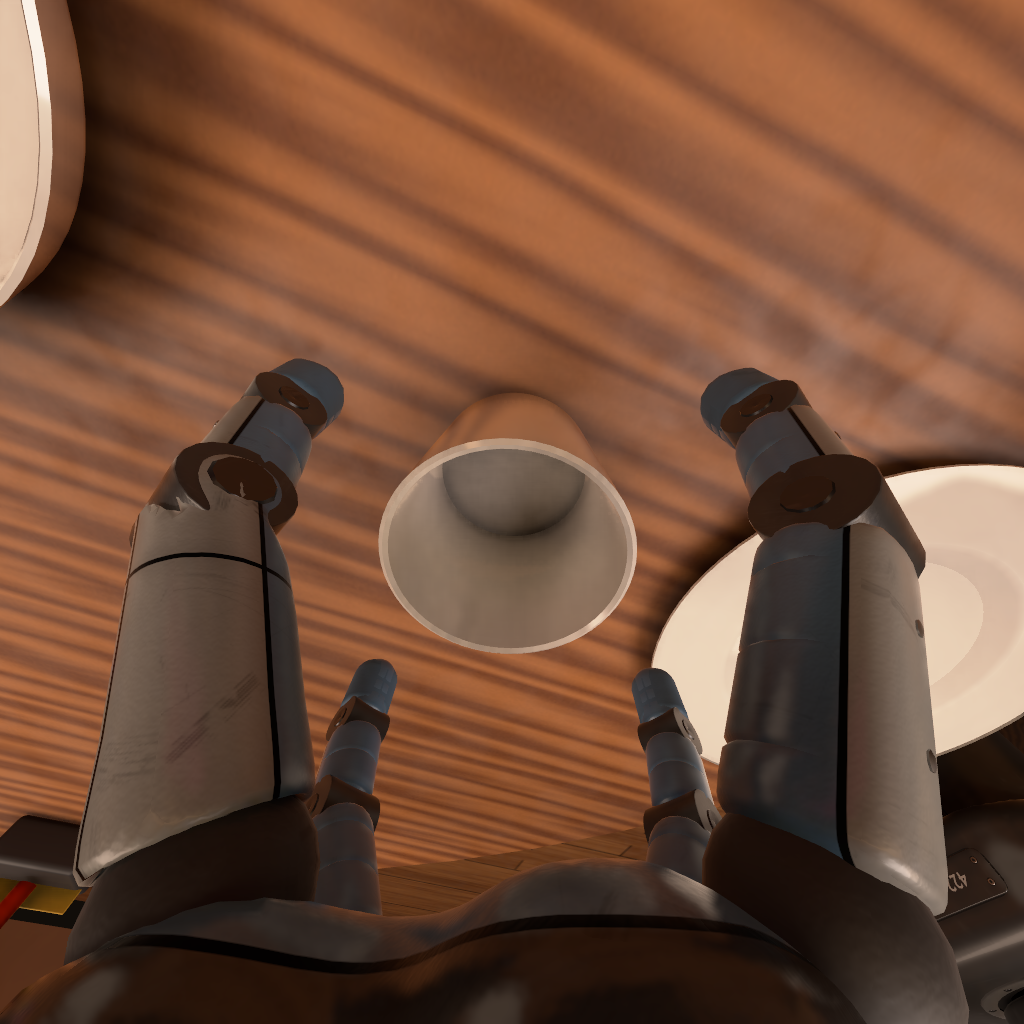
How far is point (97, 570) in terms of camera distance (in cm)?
24.2

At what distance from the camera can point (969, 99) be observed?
0.432ft

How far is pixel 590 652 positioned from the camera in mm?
261

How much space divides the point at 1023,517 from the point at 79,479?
495 millimetres

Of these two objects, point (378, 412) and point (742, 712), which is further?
point (378, 412)

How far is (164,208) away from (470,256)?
124 millimetres

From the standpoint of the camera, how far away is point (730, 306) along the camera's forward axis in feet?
0.534

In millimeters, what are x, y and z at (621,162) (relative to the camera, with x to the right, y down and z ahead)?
(41, -130, 142)

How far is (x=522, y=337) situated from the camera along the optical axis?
171 millimetres

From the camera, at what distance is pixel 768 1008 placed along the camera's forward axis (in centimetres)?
2.0

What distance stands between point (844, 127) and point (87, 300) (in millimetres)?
313

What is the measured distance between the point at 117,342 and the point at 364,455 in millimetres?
120

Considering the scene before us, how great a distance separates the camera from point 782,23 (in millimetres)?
125

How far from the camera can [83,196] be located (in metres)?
0.153

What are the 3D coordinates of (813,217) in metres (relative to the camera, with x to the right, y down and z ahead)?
(0.117, -0.114, 0.148)

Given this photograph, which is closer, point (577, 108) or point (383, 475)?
point (577, 108)

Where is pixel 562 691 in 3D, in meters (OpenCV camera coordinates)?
(0.037, 0.132, 0.281)

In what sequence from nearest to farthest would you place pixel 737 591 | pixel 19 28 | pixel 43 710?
pixel 19 28, pixel 737 591, pixel 43 710

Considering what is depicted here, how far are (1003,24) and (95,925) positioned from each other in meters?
0.287

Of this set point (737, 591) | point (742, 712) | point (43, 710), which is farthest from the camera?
point (43, 710)

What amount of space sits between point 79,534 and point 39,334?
117mm

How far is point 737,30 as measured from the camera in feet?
0.413

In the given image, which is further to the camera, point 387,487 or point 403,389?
point 387,487
